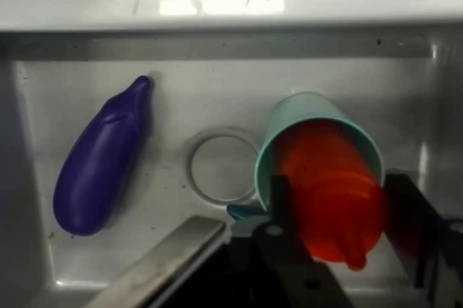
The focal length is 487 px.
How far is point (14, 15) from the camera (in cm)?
17.2
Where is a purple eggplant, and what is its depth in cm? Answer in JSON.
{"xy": [101, 162], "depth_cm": 24.3}
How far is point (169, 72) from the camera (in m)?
0.250
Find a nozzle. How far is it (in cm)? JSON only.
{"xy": [351, 247], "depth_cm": 15.4}
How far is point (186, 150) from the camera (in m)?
0.260
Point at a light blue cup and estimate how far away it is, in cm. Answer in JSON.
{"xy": [301, 107], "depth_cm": 21.2}
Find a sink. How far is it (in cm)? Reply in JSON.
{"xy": [104, 6], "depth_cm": 16.8}
